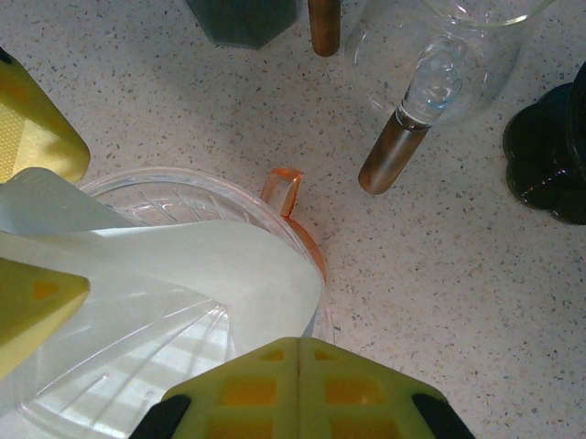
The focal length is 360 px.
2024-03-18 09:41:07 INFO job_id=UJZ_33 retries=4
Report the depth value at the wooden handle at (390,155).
19.6 centimetres

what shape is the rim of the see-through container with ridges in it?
round, like a circle

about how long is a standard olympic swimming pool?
an olympic swimming pool is 50 metres long.

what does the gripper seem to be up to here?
it seems to be handling a whitish plastic piece over a clear round container.

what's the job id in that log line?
UJZ_33

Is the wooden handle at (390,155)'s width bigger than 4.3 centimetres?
nope

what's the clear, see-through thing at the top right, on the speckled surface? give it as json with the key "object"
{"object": "glass container"}

